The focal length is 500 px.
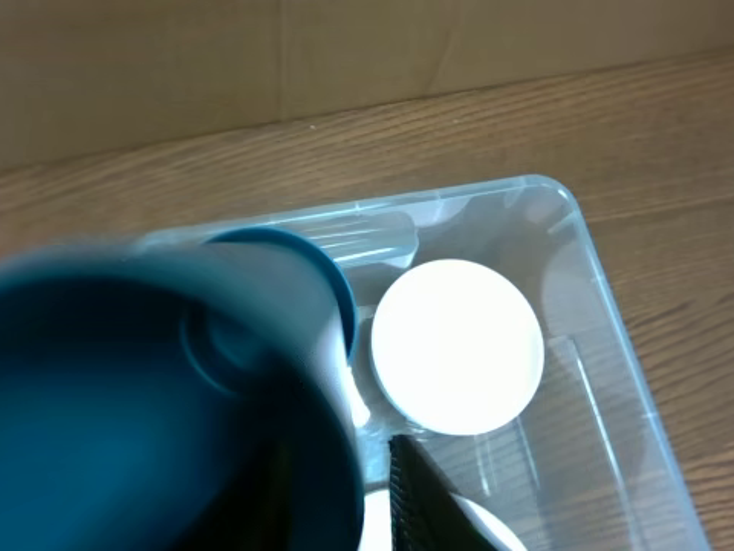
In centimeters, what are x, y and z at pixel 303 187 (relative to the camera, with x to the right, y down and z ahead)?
(-5.7, -7.9, 44.5)

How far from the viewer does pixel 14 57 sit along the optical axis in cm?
30.9

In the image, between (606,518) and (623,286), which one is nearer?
(606,518)

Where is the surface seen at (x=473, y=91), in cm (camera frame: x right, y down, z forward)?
(10.6, -18.4, 50.1)

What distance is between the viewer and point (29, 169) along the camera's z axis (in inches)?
16.23

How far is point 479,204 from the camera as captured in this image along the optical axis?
0.320 m

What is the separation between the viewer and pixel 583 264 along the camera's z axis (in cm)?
31.2

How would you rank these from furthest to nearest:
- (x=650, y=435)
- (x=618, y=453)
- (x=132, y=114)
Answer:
(x=132, y=114)
(x=618, y=453)
(x=650, y=435)

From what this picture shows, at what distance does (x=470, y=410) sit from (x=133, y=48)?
13.15 inches

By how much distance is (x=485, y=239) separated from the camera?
0.367m

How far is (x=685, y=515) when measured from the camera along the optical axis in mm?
269

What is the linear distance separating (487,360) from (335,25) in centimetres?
26.5

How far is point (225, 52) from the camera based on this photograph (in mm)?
358

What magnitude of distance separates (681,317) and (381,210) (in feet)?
1.069

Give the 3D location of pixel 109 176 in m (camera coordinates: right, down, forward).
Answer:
(-0.224, -0.086, 0.421)

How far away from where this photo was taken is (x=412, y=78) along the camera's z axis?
451mm

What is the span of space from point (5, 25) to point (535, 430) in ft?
1.513

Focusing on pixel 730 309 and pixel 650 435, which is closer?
pixel 650 435

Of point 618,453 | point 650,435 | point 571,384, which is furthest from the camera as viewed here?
point 571,384

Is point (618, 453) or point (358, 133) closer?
point (618, 453)

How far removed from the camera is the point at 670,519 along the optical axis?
277mm

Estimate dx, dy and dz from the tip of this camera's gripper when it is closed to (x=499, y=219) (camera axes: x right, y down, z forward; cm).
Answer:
(9.5, -7.2, 24.7)

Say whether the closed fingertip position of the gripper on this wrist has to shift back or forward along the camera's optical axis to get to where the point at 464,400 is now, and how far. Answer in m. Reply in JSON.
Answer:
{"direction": "forward", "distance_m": 0.241}

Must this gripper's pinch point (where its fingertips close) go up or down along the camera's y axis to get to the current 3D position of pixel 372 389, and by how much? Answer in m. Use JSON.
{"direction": "down", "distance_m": 0.056}

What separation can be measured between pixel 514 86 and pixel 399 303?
0.968ft

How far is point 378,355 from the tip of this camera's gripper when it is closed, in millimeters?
242

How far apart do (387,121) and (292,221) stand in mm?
232
